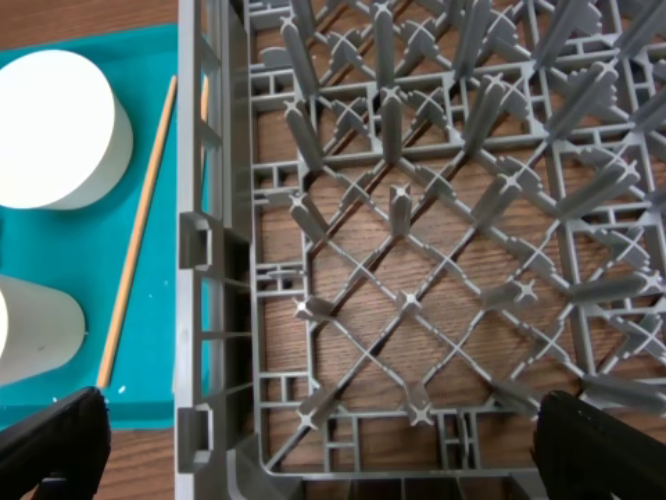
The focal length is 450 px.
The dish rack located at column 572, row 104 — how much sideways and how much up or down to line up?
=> 5.5 in right, 1.6 in up
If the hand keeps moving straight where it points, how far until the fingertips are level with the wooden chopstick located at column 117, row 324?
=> around 7.9 in
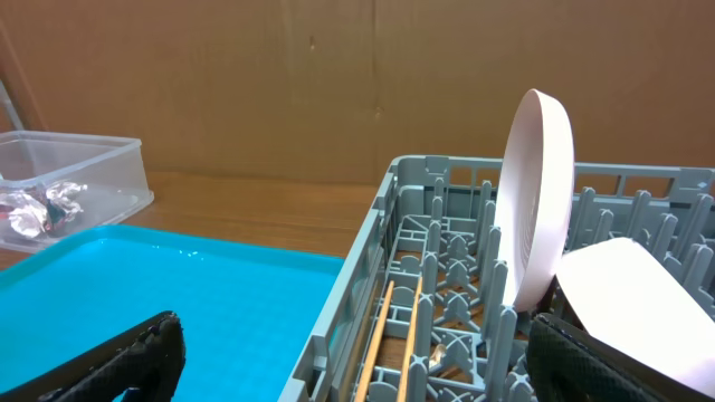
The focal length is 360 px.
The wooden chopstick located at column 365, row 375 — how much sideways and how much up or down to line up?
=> 0.3 in right, 6.3 in down
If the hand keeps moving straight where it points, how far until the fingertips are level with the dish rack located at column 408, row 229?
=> around 14.0 in
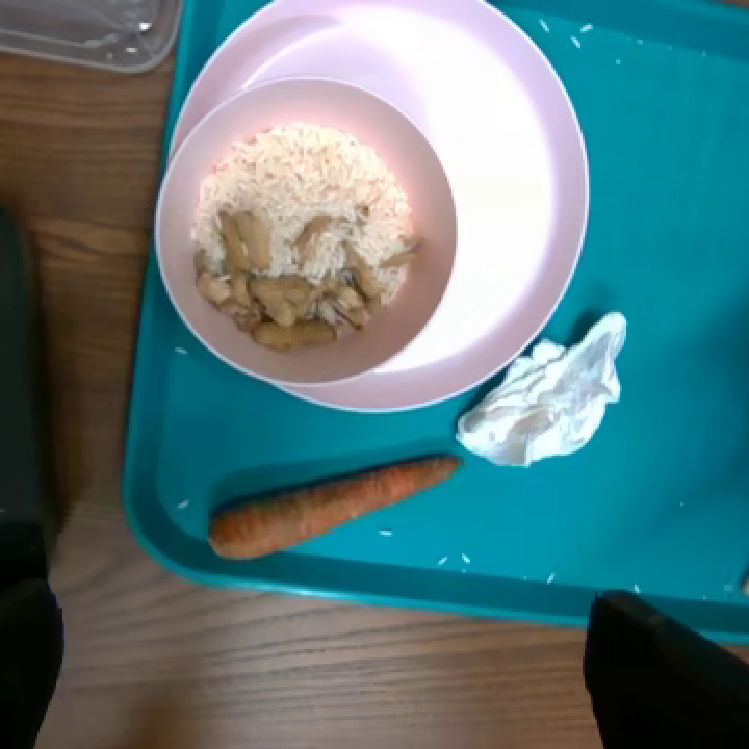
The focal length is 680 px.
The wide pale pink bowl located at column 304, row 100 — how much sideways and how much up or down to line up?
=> 0.3 in left, 2.1 in up
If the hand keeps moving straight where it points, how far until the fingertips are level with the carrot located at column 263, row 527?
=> around 7.3 in
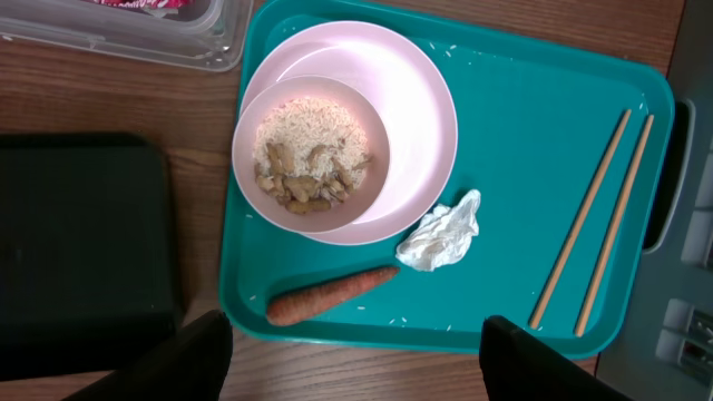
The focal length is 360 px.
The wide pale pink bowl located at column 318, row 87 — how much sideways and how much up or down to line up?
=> 1.2 in left, 1.1 in up
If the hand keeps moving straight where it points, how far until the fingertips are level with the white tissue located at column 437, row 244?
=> around 8.2 in
